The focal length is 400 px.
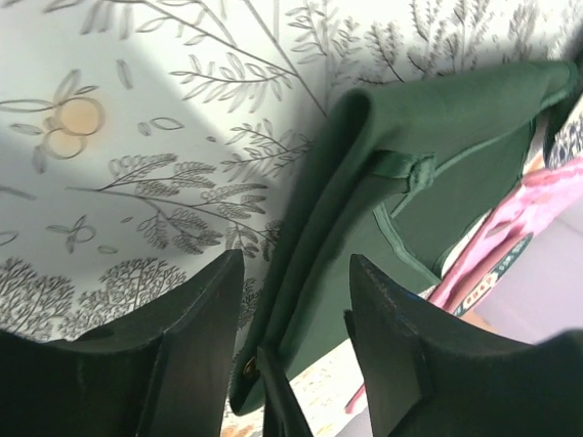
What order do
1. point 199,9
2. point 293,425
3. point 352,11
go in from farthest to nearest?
point 293,425 → point 352,11 → point 199,9

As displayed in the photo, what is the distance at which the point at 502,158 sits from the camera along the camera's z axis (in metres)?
0.319

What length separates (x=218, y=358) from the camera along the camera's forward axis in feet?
0.358

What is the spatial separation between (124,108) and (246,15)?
0.039 meters

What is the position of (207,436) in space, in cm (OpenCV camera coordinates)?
(-2.0, 5.3, 9.7)

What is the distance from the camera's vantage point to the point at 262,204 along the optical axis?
159 millimetres

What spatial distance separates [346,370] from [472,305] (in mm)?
371

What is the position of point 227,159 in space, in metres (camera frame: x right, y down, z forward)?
(-0.021, -0.019, 0.131)

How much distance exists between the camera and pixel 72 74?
0.085 meters

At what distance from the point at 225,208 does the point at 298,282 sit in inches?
2.18

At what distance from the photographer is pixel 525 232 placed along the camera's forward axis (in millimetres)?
621

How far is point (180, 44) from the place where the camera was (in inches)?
3.79

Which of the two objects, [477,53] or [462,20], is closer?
[462,20]

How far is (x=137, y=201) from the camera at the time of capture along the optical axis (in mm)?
119

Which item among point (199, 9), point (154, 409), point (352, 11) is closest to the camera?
point (154, 409)

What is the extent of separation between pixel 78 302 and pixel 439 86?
14.9cm

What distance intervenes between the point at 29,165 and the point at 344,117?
91 millimetres

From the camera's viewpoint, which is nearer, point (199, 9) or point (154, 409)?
point (154, 409)

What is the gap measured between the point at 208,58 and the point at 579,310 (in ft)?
3.224

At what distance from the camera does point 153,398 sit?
0.200ft

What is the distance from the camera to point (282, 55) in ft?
0.387

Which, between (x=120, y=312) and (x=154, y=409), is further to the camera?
(x=120, y=312)

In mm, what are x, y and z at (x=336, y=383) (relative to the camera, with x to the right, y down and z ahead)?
(56, 203, 495)
